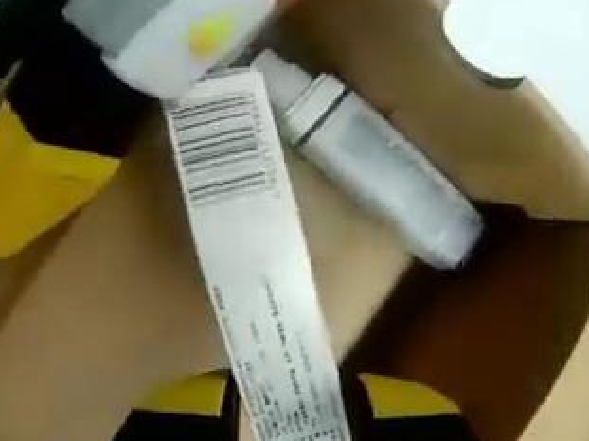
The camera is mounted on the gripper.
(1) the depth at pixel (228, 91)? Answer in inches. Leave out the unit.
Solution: 3.7
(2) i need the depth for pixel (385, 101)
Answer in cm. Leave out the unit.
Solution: 13.4
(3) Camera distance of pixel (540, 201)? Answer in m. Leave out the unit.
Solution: 0.119
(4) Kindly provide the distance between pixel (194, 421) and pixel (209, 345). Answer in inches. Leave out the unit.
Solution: 2.9
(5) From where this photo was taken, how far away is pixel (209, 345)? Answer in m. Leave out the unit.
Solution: 0.155
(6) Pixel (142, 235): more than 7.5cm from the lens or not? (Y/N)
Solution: Y
